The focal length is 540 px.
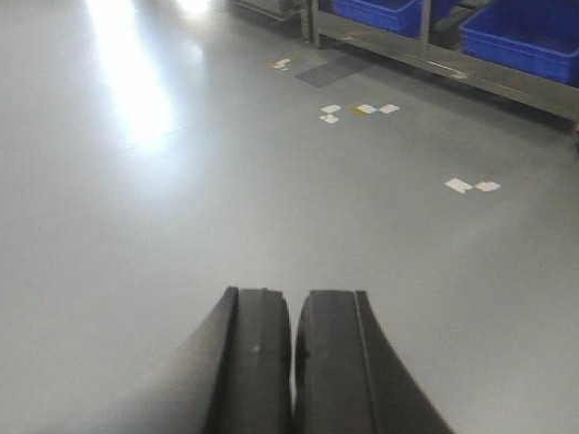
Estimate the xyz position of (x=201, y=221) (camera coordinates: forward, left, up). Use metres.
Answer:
(1.597, 0.260, -0.013)

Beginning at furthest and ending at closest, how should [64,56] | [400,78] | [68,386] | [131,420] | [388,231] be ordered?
[64,56]
[400,78]
[388,231]
[68,386]
[131,420]

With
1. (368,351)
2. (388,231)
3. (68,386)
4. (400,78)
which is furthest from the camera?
(400,78)

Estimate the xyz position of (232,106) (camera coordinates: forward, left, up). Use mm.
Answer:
(2167, 231, 446)

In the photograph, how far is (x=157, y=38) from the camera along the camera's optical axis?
286.6 cm

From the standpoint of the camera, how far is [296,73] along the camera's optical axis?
7.760ft

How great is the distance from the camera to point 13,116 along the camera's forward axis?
2272 mm

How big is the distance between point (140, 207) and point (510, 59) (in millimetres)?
1278

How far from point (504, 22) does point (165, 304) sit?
1581 millimetres

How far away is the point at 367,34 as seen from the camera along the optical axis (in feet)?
7.352

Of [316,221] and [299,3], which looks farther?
[299,3]

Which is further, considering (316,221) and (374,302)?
(316,221)

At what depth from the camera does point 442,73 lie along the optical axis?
79.06 inches

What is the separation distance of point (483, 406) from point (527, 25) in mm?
1511

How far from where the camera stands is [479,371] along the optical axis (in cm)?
112.5

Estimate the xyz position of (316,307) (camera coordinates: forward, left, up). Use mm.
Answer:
(112, -6, -19)

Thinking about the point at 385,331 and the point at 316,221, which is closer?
the point at 385,331

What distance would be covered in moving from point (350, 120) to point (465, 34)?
0.483 metres

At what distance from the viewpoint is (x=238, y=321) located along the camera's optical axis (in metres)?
0.112

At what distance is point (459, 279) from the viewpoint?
4.357 feet

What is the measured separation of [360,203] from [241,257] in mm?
393

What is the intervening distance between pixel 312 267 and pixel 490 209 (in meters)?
0.536

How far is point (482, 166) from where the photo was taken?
1688 mm
